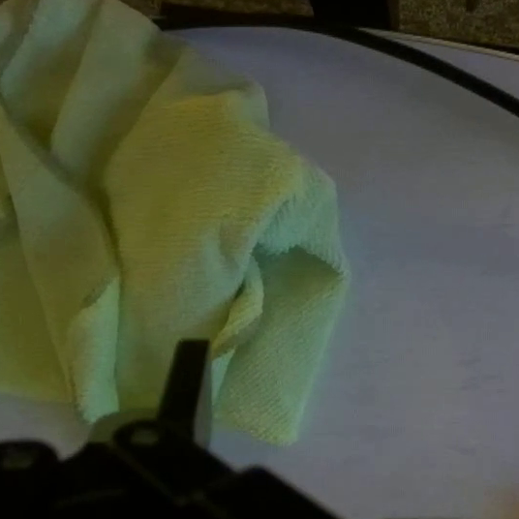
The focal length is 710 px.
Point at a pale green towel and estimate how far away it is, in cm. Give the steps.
Pixel: (75, 176)
Endpoints: (29, 396), (126, 7)
Size in the image = √((126 - 29)² + (396 - 7)²) = 401 px
Physical size ≈ 19.0 cm
Depth = focal length · physical size / size in the image = 710 · 19.0 / 401 = 33.6 cm
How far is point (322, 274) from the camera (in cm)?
31.6
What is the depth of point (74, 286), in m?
0.320
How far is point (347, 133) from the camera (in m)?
0.313
